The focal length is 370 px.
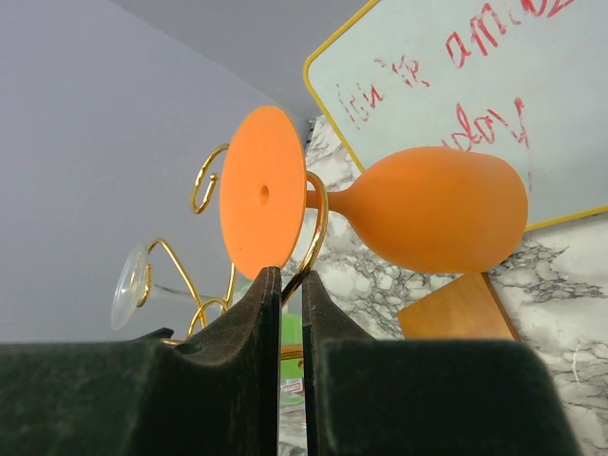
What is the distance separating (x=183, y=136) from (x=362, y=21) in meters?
0.451

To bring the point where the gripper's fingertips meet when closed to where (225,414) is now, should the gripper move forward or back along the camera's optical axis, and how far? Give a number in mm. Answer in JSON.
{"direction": "back", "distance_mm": 94}

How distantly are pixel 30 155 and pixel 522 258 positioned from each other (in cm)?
69.2

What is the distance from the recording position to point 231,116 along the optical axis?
0.770 m

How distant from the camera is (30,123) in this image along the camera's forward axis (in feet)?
1.844

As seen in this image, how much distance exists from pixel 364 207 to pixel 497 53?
23.9 cm

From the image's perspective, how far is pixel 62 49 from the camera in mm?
588

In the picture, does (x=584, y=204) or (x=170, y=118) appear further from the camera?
(x=170, y=118)

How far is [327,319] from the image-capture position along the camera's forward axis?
0.298 ft

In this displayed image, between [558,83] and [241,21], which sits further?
[241,21]

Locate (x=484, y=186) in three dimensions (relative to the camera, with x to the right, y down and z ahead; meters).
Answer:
(0.089, -0.022, 0.185)

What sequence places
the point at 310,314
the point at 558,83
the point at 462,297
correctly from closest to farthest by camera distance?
the point at 310,314 → the point at 558,83 → the point at 462,297

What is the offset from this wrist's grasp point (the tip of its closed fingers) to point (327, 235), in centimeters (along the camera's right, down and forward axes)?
(4.2, -1.2, 52.3)

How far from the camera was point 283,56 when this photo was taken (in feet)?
2.233

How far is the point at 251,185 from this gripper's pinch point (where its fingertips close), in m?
0.050

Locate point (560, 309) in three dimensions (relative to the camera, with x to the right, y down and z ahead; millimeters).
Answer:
(250, 77, 362)

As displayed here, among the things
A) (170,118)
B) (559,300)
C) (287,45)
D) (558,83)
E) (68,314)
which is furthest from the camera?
(170,118)

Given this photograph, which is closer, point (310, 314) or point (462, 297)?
point (310, 314)

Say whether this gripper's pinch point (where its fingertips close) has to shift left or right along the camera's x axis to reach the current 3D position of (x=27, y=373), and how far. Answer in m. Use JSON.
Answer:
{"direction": "left", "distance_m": 0.019}

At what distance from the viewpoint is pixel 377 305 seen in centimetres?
53.5

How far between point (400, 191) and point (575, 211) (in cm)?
27.3

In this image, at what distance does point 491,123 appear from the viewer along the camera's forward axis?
35.2 cm

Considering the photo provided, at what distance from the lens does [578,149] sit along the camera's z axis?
326mm

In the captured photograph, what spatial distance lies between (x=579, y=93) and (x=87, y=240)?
0.671 metres

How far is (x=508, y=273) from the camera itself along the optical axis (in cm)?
41.0

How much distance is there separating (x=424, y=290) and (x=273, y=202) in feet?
1.252

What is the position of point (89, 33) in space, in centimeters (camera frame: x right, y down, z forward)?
(-36.2, -32.8, 61.2)
